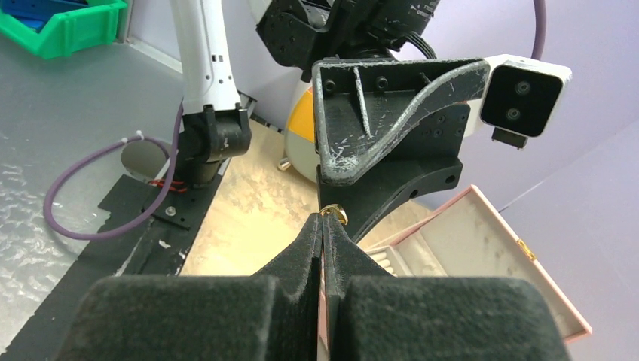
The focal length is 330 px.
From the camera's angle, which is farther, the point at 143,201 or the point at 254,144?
the point at 254,144

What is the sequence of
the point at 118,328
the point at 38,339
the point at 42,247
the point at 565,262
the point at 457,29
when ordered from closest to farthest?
the point at 118,328
the point at 38,339
the point at 42,247
the point at 457,29
the point at 565,262

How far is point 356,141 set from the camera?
0.151m

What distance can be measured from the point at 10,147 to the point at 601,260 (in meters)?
1.022

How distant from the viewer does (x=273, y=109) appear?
0.771 meters

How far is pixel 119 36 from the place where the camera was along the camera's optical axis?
2.079ft

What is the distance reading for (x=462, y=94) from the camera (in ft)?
0.614

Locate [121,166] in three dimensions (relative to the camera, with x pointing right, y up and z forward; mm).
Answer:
(-296, 28, 472)

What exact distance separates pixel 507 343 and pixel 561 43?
803mm

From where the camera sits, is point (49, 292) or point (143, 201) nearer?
point (49, 292)

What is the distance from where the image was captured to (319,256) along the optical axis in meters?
0.095

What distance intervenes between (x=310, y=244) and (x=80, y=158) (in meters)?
0.485

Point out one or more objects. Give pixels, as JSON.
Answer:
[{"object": "tiny gold ring", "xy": [334, 213]}]

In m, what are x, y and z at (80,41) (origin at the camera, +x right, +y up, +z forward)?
(-0.420, 0.247, 0.553)

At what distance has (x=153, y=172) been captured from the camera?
1.624 feet

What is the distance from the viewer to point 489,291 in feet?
0.108

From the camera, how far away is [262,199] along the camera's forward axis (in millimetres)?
586

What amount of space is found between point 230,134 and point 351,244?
0.373m
